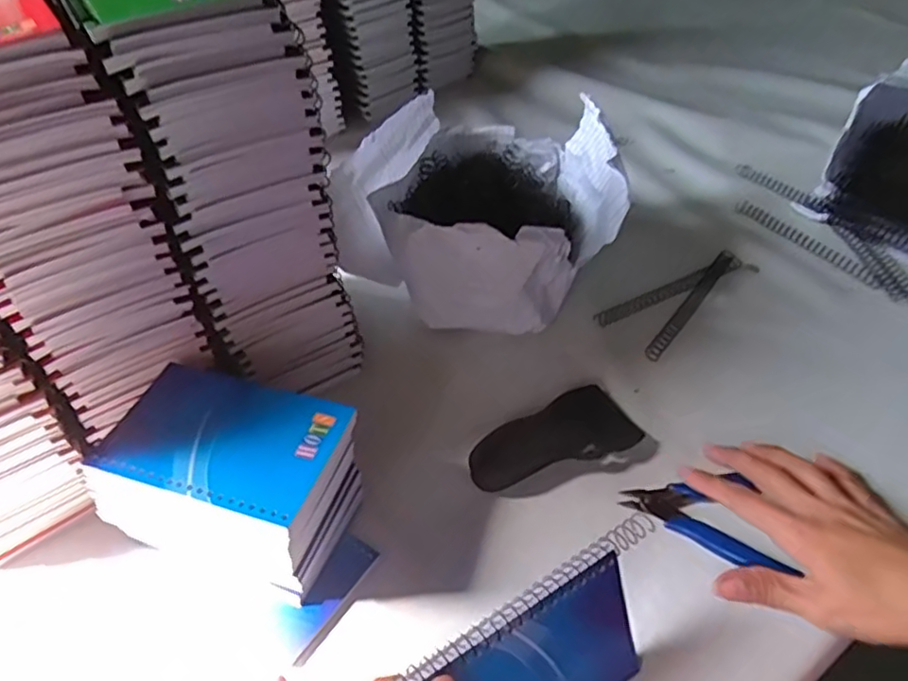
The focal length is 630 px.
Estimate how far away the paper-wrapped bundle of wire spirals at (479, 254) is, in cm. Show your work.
Edges: (342, 214), (625, 214)
Real size ≈ 24.9 cm
Size in the image = 625 - 342 = 283 px
Distance from the camera = focal length × real size / size in the image = 630 × 24.9 / 283 = 55.4 cm
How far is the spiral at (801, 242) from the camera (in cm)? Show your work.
Edges: (737, 204), (878, 283)
Real size ≈ 15.4 cm
Size in the image = √((878 - 737)² + (283 - 204)²) = 162 px
Distance from the camera = focal length × real size / size in the image = 630 × 15.4 / 162 = 59.9 cm
